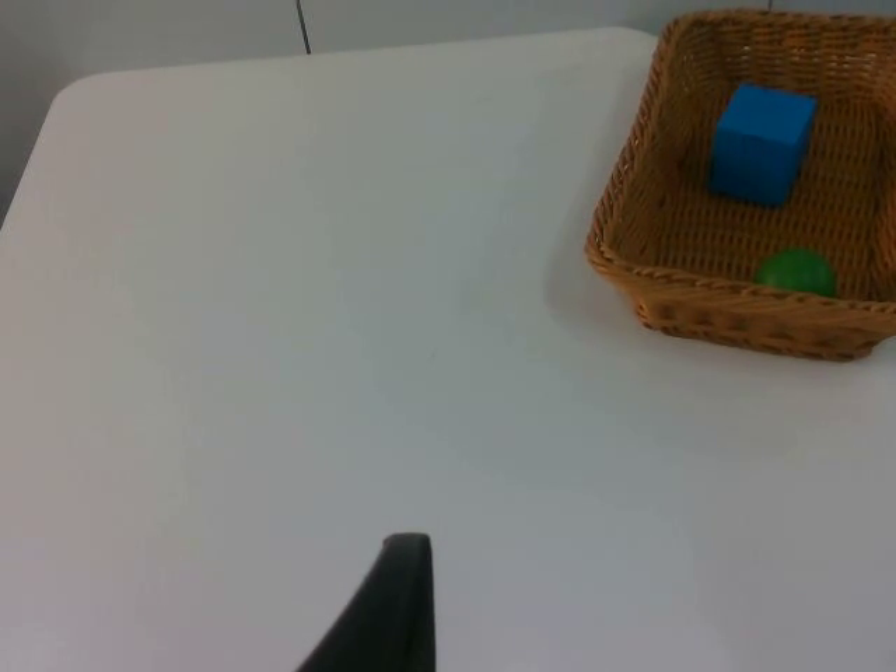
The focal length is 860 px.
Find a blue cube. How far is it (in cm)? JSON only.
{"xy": [760, 143], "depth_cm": 53.1}
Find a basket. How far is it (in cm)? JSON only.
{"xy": [682, 248], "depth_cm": 55.1}
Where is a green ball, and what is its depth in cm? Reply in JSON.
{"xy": [798, 269], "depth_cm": 47.5}
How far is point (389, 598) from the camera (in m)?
0.095
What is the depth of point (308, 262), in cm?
58.3
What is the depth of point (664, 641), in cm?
40.1
